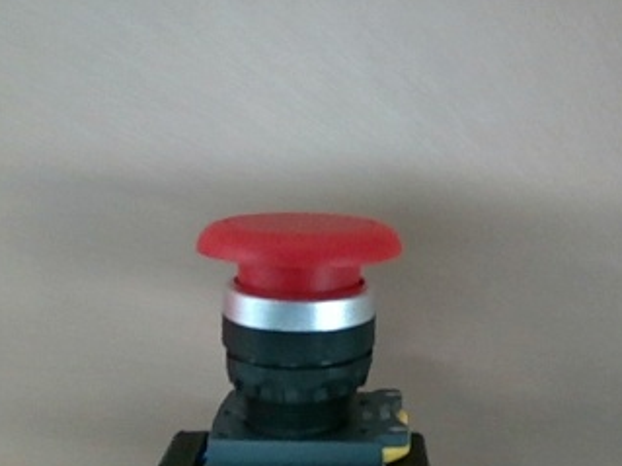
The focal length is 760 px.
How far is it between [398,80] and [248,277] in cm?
9.5

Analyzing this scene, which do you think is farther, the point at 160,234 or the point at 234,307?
the point at 160,234

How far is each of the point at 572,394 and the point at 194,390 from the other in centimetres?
11.1

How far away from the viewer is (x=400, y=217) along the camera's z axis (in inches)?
8.58

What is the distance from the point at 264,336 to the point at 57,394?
11.8 centimetres

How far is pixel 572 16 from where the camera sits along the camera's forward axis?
208mm

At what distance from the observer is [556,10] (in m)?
0.208

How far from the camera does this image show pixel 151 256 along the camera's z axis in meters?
0.224

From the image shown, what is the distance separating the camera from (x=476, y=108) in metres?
0.213

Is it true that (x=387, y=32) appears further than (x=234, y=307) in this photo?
Yes

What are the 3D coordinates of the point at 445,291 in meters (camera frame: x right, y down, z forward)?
(0.039, 0.017, 0.219)

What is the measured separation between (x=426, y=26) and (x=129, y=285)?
114 mm

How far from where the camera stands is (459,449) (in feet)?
0.736

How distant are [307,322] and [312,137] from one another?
0.300ft

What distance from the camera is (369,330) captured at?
0.143m

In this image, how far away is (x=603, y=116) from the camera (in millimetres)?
211

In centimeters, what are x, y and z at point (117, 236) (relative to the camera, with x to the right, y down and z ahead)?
(-5.6, 0.1, 22.3)

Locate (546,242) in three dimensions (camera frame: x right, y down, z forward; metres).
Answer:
(0.068, 0.003, 0.216)

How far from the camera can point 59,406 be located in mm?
231

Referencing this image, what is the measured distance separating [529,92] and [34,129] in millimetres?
143

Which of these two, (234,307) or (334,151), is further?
(334,151)
